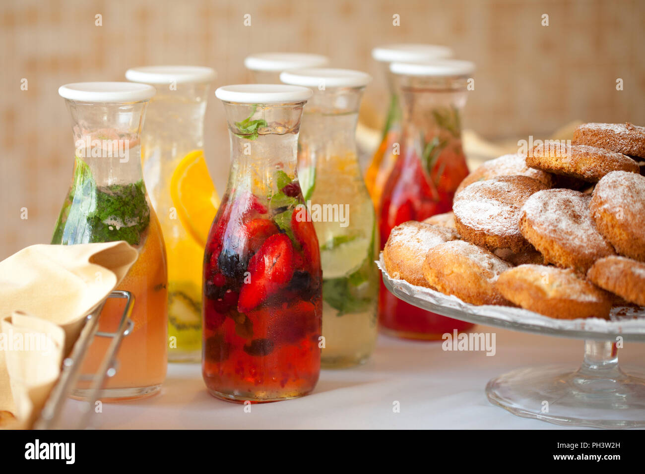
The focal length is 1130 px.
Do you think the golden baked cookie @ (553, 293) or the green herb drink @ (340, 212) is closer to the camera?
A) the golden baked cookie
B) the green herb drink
A
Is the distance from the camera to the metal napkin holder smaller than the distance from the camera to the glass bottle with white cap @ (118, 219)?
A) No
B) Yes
B
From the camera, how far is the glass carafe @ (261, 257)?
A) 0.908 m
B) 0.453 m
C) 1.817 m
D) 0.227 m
A
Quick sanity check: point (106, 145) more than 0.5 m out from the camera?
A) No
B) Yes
B
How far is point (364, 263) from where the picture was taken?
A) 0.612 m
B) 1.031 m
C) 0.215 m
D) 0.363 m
B
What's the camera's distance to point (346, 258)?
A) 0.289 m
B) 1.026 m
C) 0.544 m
B
